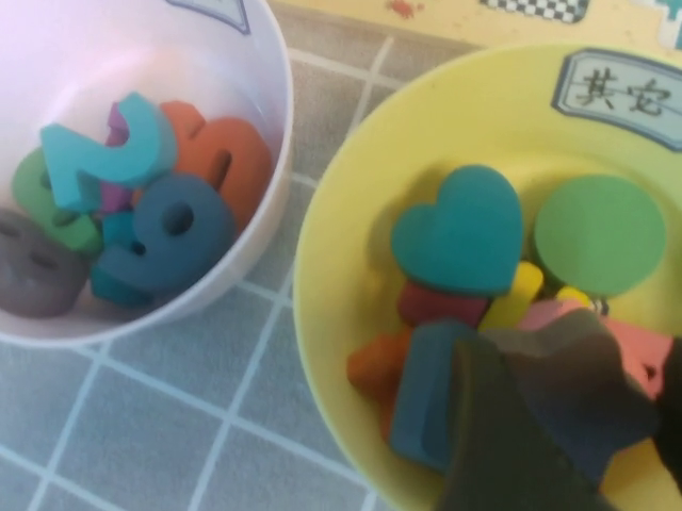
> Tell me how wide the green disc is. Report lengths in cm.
3.3 centimeters
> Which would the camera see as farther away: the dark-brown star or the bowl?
the bowl
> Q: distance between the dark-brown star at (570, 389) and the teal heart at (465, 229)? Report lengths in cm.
6.1 centimeters
